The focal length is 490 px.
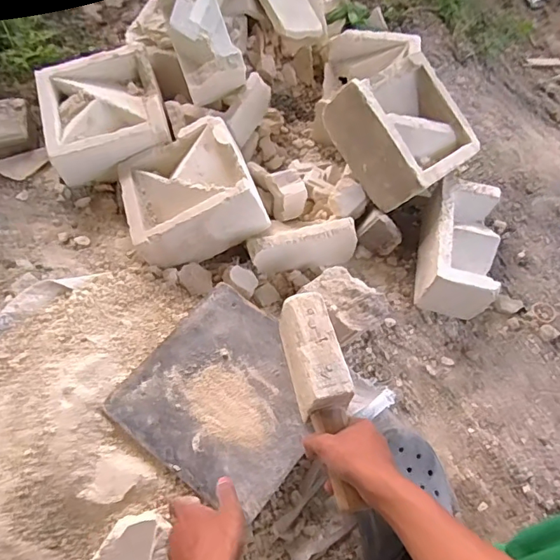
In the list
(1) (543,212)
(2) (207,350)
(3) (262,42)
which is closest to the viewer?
(2) (207,350)

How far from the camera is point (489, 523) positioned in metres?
0.629

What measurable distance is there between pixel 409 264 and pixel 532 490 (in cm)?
38.5

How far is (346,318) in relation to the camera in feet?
2.266

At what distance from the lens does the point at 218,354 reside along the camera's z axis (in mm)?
662

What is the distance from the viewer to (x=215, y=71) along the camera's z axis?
32.11 inches

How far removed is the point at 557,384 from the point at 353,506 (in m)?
0.421

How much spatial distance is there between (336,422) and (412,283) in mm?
360

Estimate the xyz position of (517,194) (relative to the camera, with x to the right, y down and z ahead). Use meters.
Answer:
(0.426, -0.152, 0.907)

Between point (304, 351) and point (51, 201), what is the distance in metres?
0.557

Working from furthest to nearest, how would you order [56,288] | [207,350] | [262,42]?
1. [262,42]
2. [56,288]
3. [207,350]

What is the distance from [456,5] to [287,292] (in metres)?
0.828

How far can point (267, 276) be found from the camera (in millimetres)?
798

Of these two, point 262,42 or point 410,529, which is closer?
point 410,529

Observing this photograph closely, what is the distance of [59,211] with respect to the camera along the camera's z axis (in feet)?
2.763

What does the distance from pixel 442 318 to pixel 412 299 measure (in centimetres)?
5.7

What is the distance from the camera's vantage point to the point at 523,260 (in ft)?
2.802

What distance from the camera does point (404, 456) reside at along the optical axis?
607 millimetres

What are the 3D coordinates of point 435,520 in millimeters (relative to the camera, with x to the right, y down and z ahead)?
(131, 203, 405)

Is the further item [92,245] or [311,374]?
[92,245]

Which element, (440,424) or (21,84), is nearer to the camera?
(440,424)

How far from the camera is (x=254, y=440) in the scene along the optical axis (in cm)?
60.4

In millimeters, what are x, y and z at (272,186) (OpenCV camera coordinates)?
(-13, -154, 834)
